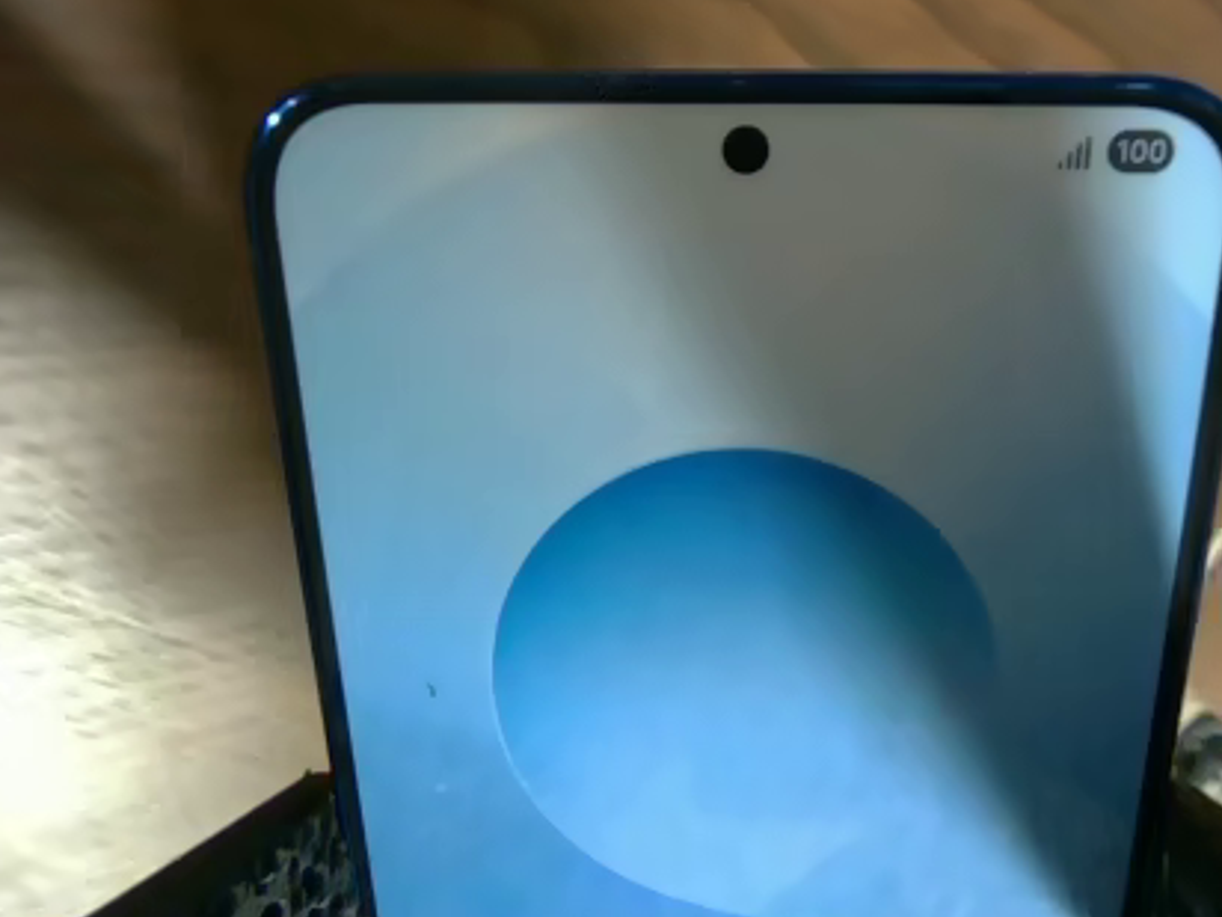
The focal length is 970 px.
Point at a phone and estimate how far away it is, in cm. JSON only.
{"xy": [754, 348], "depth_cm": 7.3}
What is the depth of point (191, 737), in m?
0.149
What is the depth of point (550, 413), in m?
0.074
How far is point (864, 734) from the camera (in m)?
0.083
